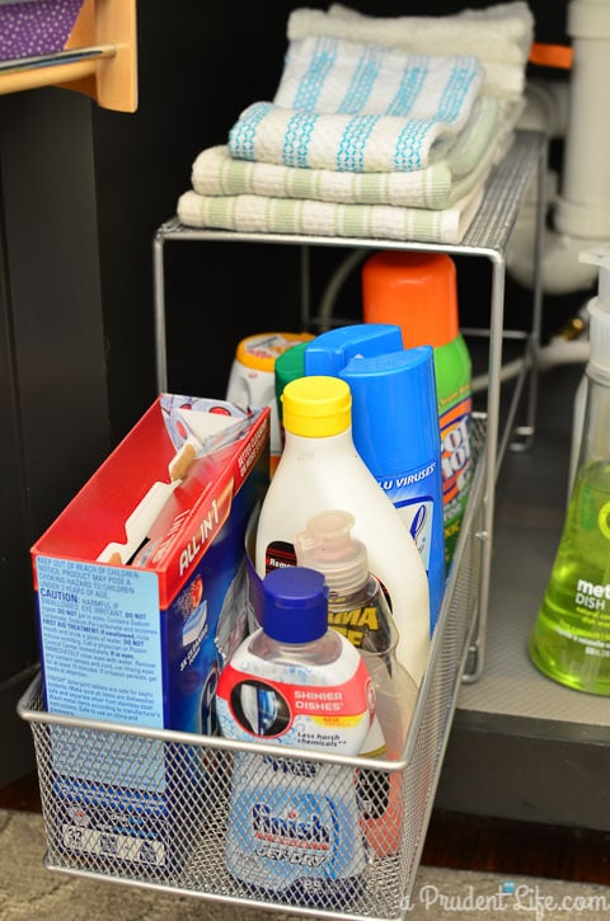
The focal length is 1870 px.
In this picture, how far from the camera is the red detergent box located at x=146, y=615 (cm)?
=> 93.8 centimeters
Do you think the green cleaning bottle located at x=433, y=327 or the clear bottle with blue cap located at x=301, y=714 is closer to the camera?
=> The clear bottle with blue cap
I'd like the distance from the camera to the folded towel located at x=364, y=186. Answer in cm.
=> 114.4 centimeters
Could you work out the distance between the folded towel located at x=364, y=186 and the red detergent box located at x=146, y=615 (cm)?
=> 34.1 centimeters
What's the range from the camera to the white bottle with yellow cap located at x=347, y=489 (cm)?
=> 101.7 centimeters
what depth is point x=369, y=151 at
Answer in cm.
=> 114.6 centimeters
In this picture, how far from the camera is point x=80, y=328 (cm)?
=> 113.3 centimeters
